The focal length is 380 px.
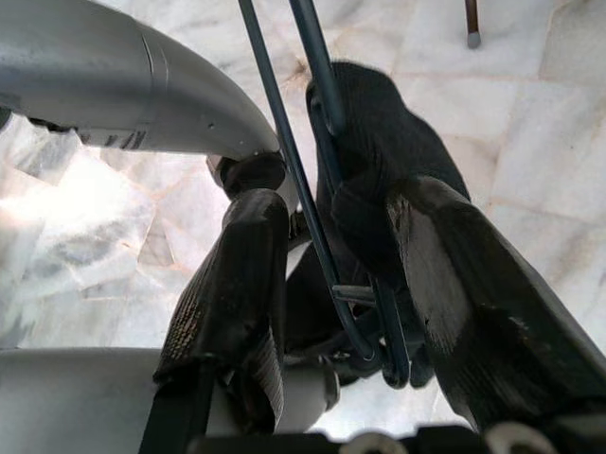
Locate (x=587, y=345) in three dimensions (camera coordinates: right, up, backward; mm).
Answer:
(55, -24, -73)

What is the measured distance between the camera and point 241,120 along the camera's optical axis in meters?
0.370

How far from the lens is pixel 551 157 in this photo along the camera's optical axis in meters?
0.727

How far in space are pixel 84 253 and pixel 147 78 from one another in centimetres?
81.2

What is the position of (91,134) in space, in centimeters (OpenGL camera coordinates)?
(-15.8, 6.3, -28.0)

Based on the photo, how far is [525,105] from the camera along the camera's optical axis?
2.524 ft

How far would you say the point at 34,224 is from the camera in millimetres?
1000

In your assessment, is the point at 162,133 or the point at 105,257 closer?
the point at 162,133

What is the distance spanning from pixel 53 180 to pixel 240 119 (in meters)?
0.904

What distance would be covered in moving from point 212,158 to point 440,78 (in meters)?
0.627

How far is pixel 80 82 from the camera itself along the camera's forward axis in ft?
0.800

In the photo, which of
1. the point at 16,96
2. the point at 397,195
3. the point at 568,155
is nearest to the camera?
the point at 397,195

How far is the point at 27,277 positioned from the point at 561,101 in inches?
50.84

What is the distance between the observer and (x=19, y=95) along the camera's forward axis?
0.742 ft

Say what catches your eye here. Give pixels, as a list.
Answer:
- bunched garment [388, 141]

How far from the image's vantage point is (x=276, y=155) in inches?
17.15

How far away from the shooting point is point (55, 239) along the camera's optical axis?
3.182ft
